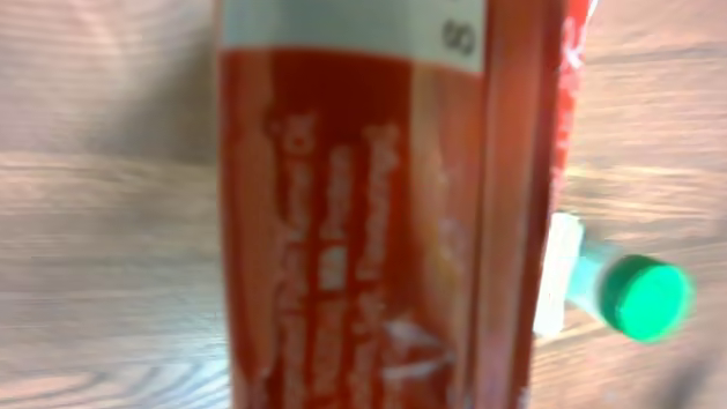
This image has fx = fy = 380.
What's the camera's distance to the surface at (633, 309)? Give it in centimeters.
29.8 cm
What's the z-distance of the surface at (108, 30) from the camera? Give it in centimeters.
24.6 cm
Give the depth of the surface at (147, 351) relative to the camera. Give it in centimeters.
29.2 cm
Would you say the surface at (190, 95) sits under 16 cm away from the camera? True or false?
False
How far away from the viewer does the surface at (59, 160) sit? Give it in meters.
0.253 m
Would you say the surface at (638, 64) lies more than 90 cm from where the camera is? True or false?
False
